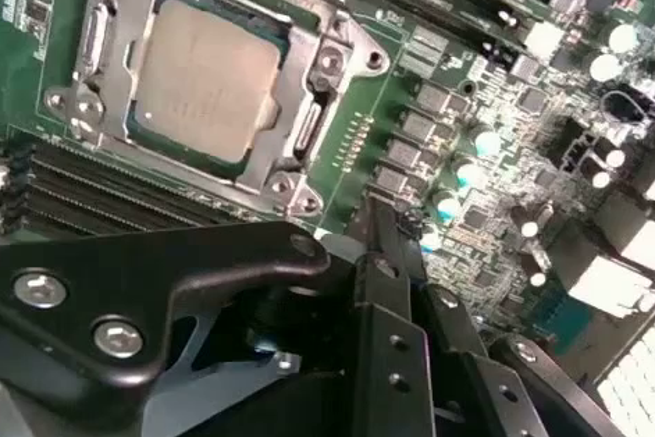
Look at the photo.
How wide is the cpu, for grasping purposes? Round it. Roughly 4 centimeters.
